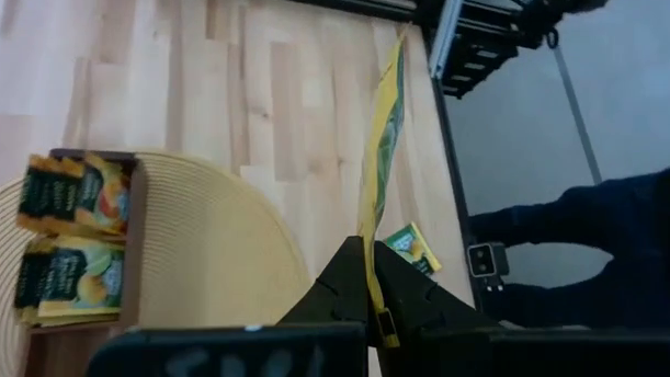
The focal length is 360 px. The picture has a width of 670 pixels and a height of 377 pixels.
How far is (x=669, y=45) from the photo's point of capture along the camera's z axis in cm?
272.3

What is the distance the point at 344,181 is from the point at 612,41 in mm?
2977

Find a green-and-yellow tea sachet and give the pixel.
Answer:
(382,157)

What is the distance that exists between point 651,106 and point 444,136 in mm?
2733

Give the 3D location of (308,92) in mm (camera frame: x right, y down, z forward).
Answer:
(-38, -138, 515)

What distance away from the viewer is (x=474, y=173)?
1680 mm

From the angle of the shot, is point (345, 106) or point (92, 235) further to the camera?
point (345, 106)

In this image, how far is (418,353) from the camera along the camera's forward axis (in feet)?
0.196

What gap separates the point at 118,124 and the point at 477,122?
1.710 metres

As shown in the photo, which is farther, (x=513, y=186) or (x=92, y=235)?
(x=513, y=186)

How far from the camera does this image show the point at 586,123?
2.104 metres

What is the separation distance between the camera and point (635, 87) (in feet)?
7.886

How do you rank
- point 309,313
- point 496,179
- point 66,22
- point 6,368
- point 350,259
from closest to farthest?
1. point 309,313
2. point 350,259
3. point 6,368
4. point 66,22
5. point 496,179

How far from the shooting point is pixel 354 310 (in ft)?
0.210

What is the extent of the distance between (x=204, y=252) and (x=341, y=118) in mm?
263

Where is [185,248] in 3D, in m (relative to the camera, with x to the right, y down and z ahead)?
(-0.167, 0.067, 0.396)

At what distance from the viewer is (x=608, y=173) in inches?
79.90

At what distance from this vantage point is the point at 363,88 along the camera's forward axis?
21.71 inches
